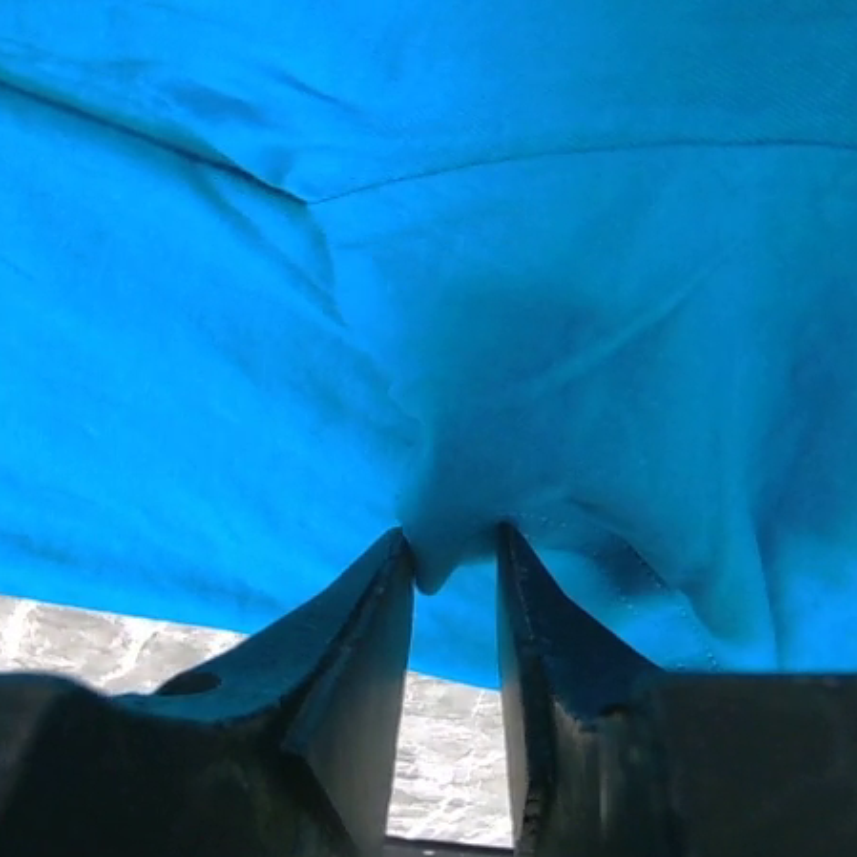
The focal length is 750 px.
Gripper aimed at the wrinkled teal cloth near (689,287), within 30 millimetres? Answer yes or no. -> no
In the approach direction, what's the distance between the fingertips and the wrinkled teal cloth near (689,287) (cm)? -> 1.9 centimetres
